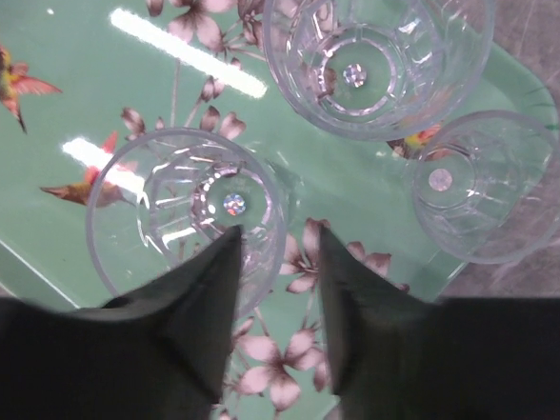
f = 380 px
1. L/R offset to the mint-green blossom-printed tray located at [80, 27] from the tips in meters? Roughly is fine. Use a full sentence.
The left/right displacement of the mint-green blossom-printed tray relative to the tool tip is 0.13 m to the left.
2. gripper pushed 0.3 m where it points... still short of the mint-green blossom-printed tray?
no
